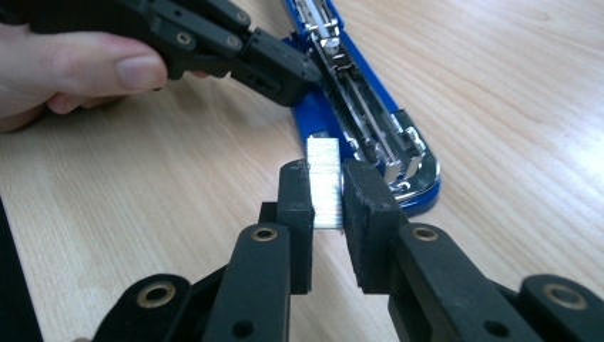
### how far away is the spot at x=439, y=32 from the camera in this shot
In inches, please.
8

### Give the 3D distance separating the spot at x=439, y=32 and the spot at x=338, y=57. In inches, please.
4

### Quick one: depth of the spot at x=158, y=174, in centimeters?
16

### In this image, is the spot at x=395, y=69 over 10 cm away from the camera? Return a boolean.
True

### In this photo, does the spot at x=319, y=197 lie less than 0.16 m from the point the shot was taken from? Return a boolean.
True

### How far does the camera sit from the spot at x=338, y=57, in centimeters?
16

